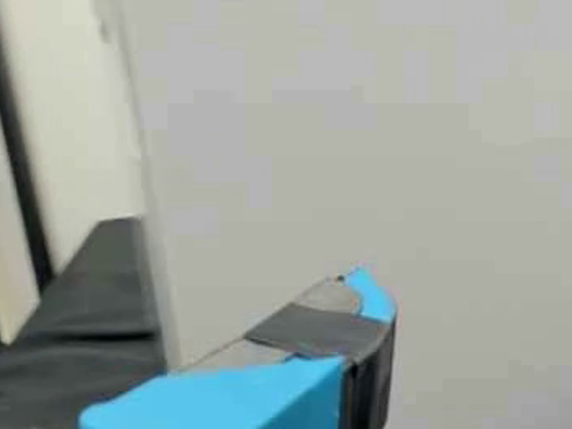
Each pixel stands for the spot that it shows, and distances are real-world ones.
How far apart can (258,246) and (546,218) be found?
11.8cm

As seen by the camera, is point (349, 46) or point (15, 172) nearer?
point (349, 46)

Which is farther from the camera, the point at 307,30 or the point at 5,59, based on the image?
the point at 5,59

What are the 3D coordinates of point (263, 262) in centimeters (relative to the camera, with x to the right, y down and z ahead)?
(-0.9, 1.8, 27.6)

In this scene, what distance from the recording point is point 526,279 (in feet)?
0.993

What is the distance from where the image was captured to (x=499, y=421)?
313 mm

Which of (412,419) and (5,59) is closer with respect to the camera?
(412,419)

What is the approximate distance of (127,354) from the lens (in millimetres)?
539

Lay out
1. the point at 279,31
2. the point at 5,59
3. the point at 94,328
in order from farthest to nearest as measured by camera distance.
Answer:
the point at 5,59, the point at 94,328, the point at 279,31

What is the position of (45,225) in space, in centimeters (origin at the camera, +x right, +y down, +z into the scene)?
(-52.9, 2.3, 160.0)

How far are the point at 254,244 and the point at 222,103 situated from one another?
5.4 cm

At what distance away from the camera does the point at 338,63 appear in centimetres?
26.7

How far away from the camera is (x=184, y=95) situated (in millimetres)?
258

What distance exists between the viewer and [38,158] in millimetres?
1555

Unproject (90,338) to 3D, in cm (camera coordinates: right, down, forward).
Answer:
(-15.6, 9.9, 58.2)

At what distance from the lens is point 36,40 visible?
1466 millimetres

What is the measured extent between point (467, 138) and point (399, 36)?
4.8 centimetres

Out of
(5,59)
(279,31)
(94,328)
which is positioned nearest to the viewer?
(279,31)

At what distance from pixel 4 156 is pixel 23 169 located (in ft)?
0.160

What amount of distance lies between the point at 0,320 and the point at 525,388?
1548 mm

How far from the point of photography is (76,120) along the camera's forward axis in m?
1.496

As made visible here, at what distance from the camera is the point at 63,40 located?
1445 mm

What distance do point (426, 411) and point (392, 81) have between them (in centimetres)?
13.6
